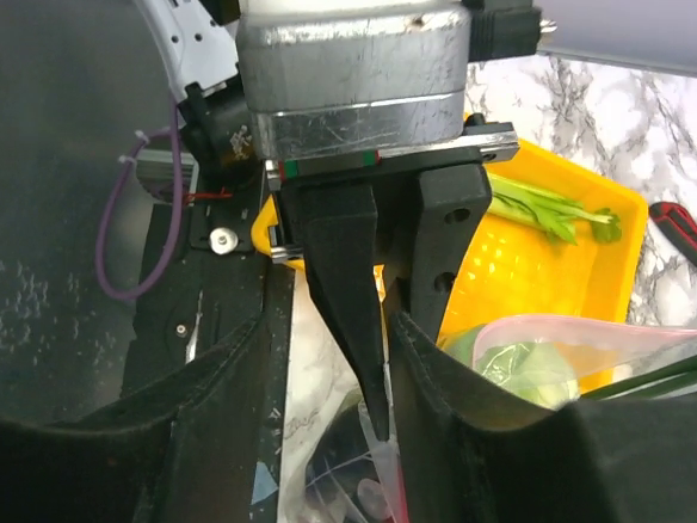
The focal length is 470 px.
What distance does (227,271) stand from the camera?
0.487 m

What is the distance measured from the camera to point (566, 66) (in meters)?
0.653

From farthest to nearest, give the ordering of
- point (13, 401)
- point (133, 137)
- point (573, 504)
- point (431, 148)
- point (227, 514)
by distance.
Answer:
point (133, 137)
point (13, 401)
point (431, 148)
point (227, 514)
point (573, 504)

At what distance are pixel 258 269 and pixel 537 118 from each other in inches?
16.27

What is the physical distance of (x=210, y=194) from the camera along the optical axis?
1.656 ft

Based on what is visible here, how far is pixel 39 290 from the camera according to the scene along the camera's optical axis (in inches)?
17.84

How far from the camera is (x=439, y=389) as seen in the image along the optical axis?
0.276 feet

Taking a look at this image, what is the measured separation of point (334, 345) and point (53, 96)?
1.386 ft

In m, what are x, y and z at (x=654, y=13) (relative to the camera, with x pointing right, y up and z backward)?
(0.427, 0.346, -0.645)

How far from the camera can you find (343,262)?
0.148 m

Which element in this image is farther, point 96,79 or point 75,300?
point 96,79

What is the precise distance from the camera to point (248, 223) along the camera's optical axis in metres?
0.502

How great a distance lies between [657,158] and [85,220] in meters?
0.707

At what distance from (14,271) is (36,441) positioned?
0.521 m

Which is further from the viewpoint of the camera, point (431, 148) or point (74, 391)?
point (74, 391)

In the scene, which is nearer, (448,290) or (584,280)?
(448,290)

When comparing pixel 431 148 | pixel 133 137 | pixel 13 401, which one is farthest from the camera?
pixel 133 137

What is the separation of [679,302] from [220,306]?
1.743ft

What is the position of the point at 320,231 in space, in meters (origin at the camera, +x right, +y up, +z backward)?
(-0.008, 0.009, -0.135)

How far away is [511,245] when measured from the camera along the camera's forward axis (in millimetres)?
544

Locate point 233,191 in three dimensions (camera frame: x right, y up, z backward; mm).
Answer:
(-125, 76, -509)

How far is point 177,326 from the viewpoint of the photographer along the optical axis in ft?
1.512

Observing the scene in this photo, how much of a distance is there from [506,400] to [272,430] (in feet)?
0.188
